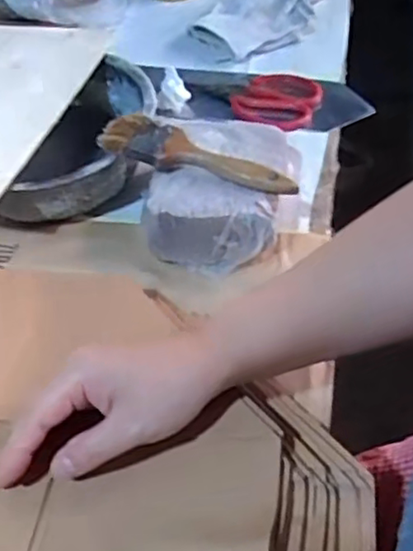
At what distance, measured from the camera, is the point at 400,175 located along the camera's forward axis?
5.969 feet

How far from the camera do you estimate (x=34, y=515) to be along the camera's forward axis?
0.370m

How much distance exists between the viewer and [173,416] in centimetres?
36.9

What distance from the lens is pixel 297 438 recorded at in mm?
423

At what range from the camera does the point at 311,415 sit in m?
0.473

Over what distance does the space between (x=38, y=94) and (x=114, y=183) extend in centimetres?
13.6

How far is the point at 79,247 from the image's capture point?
622 mm

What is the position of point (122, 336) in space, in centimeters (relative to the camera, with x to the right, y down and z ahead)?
(-7.0, 5.1, 53.4)

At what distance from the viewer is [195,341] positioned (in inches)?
15.10

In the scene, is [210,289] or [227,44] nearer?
[210,289]

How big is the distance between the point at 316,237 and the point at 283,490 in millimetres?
284

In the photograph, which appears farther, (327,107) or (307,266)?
(327,107)

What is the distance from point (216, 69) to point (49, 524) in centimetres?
61.3

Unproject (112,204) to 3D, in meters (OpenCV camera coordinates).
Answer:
(-0.095, -0.071, 0.658)

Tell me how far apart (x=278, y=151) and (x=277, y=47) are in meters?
0.270

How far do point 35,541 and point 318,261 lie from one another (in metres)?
0.238

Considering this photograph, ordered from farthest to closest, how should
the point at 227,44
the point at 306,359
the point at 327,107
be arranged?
1. the point at 227,44
2. the point at 327,107
3. the point at 306,359

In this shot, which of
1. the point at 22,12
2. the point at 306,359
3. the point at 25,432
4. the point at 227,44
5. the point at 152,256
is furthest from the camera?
the point at 22,12

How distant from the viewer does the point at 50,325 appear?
535mm

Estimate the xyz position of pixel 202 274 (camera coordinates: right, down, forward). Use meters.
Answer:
(-0.004, -0.001, 0.584)

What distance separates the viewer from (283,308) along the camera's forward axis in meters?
0.395

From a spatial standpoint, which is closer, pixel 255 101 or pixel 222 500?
pixel 222 500

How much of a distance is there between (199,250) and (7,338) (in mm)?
179
